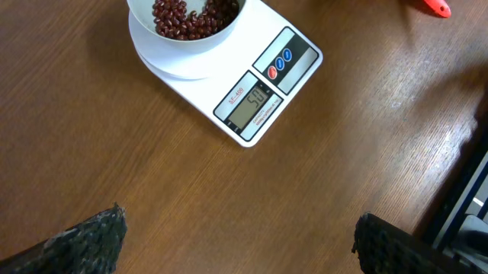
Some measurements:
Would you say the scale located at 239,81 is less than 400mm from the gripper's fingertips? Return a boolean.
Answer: True
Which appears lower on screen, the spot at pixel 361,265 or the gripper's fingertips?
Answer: The spot at pixel 361,265
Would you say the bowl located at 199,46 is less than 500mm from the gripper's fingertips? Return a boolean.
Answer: True
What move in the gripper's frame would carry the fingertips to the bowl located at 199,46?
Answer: Left by 44mm, up by 46mm, forward by 190mm
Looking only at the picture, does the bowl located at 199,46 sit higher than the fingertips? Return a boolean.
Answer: True
